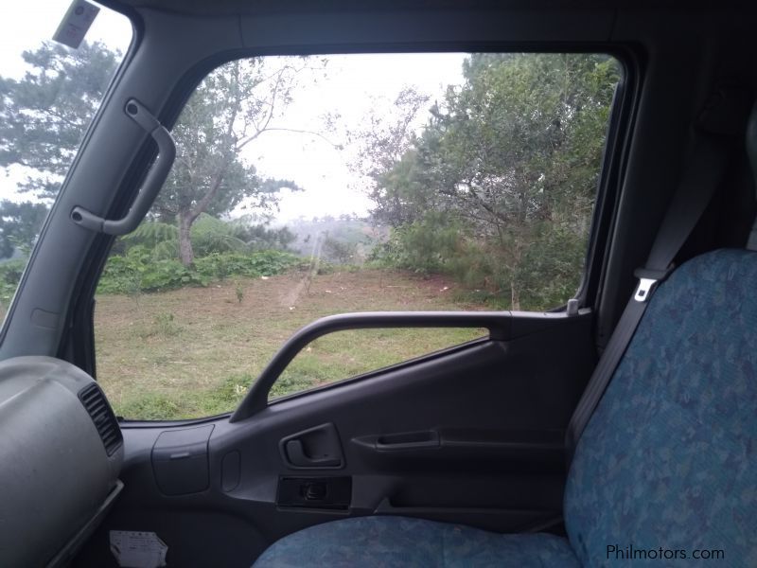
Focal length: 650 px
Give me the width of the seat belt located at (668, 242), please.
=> Around 4.7 centimetres, I'd say.
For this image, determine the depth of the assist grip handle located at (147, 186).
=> About 116.8 centimetres from the camera.
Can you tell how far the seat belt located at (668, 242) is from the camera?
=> I'd say 122.2 centimetres.
